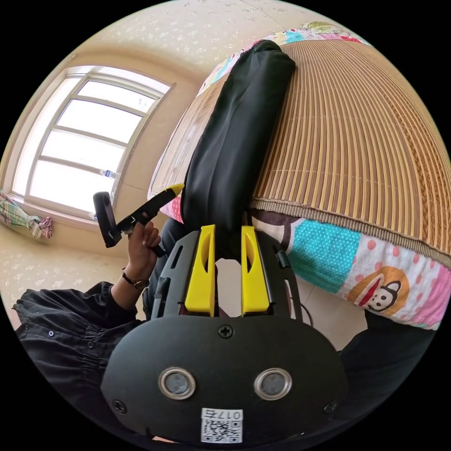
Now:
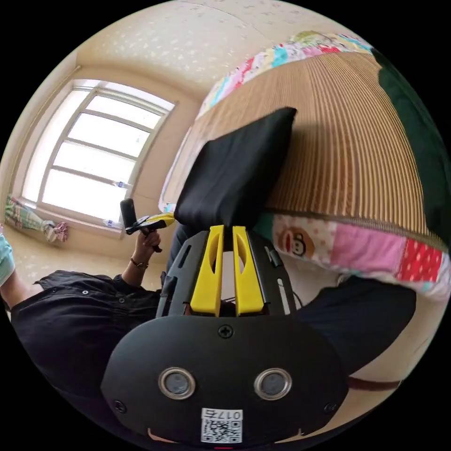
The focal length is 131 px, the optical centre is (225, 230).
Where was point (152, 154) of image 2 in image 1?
[143, 139]
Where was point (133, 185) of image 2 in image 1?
[121, 174]
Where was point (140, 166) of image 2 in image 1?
[130, 152]
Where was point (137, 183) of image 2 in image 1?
[125, 172]
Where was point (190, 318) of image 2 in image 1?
on the gripper
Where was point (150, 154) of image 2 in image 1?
[141, 140]
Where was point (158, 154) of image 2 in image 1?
[149, 139]
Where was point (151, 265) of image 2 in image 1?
hidden
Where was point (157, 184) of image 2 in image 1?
[148, 173]
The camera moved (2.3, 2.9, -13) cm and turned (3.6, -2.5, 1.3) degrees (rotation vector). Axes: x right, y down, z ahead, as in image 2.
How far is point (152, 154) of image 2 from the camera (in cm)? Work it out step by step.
Same point in image 1: (143, 139)
Lens distortion: too large to triangulate
Depth by eye ≈ 119.0 cm
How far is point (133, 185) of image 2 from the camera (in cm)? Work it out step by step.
Same point in image 1: (121, 174)
Lens distortion: too large to triangulate
Depth by eye ≈ 117.2 cm
